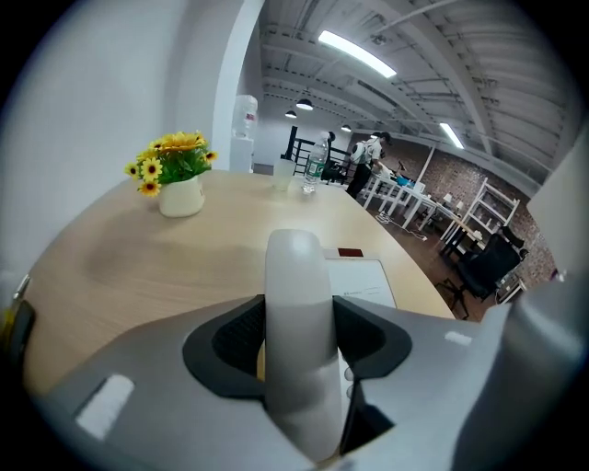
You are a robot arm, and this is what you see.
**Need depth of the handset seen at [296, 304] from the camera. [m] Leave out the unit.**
0.084

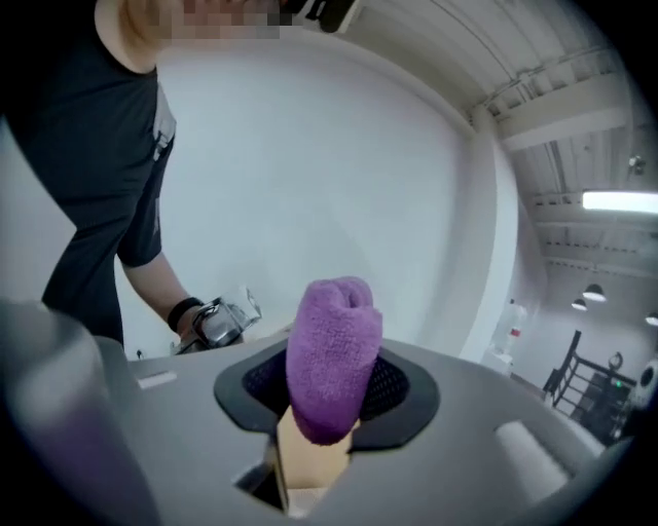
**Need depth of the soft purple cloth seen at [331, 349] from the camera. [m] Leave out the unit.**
0.061

